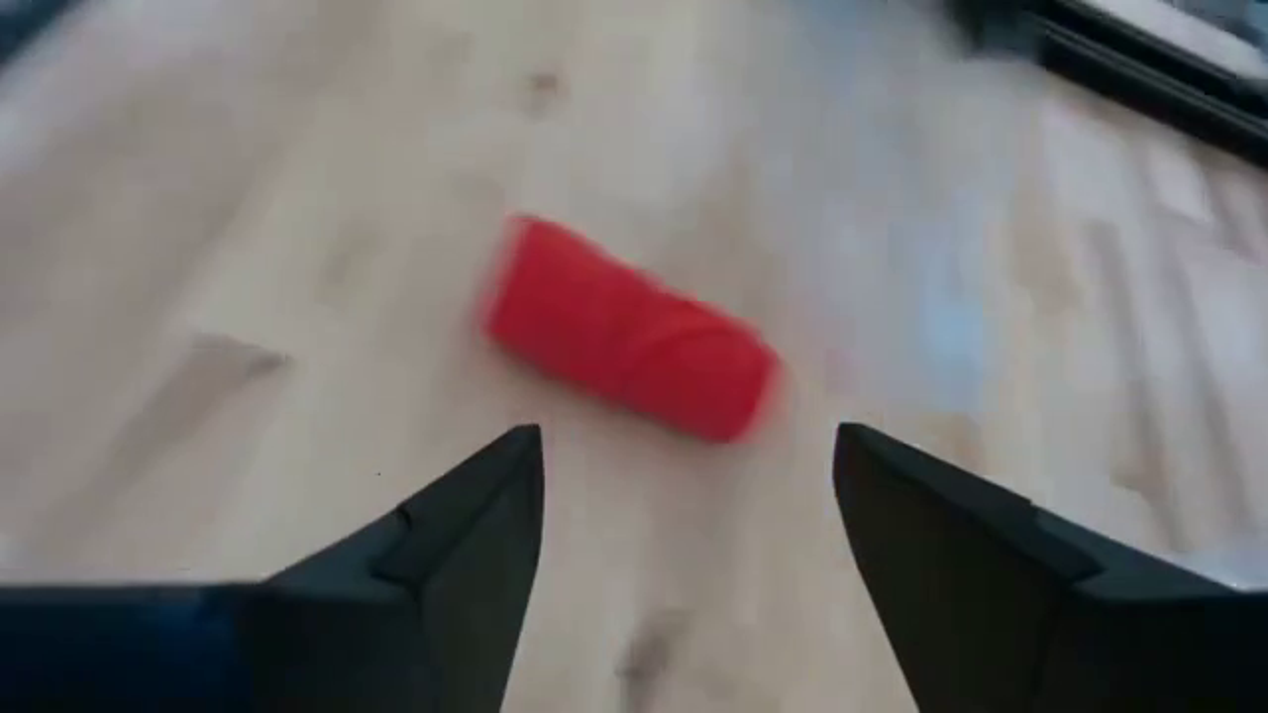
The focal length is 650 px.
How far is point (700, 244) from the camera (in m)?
0.299
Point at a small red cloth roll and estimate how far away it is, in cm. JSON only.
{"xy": [601, 327], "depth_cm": 22.4}
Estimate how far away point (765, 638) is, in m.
0.228
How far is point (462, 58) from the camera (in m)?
0.307
